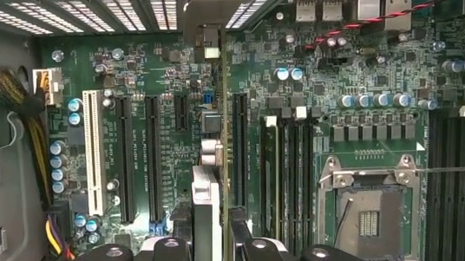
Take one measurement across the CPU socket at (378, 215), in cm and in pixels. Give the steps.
Real span ≈ 7.8 cm
Endpoints: (317, 215), (420, 215)
Apparent span = 420 - 317 = 103 px
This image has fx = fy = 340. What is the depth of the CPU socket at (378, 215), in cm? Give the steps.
Depth = focal length * real span / apparent span = 340 * 7.8 / 103 = 25.7 cm
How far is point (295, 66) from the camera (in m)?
0.243
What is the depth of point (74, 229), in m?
0.246
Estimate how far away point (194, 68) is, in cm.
24.1
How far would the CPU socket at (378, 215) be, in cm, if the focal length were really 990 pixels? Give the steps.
Depth = focal length * real span / apparent span = 990 * 7.8 / 103 = 75.0 cm
